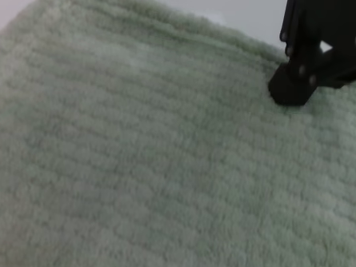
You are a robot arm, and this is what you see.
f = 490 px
1. distance camera the cloth seen at x=142, y=185
Roughly is fine. Answer in a sentence.
The cloth seen at x=142, y=185 has a depth from the camera of 0.24 m.
2. distance camera pixel x=201, y=118
Roughly is fine. Answer in a sentence.
Pixel x=201, y=118 has a depth from the camera of 0.26 m.
3. distance camera pixel x=119, y=193
Roughly is fine. Answer in a sentence.
Pixel x=119, y=193 has a depth from the camera of 0.23 m.
4. distance camera pixel x=132, y=265
Roughly is fine. Answer in a sentence.
Pixel x=132, y=265 has a depth from the camera of 0.21 m.
5. distance camera pixel x=212, y=82
Roughly is fine. Answer in a sentence.
Pixel x=212, y=82 has a depth from the camera of 0.27 m.
6. distance camera pixel x=354, y=57
Roughly is fine. Answer in a sentence.
Pixel x=354, y=57 has a depth from the camera of 0.21 m.
7. The cloth seen at x=142, y=185 and pixel x=212, y=82: distance? Roughly is fine. Answer in a sentence.
The actual distance between the cloth seen at x=142, y=185 and pixel x=212, y=82 is close to 0.08 m.
8. What's the distance from my viewpoint to pixel x=179, y=71? Roughly is fine. Answer in a sentence.
Measured from the camera, pixel x=179, y=71 is 0.28 m away.
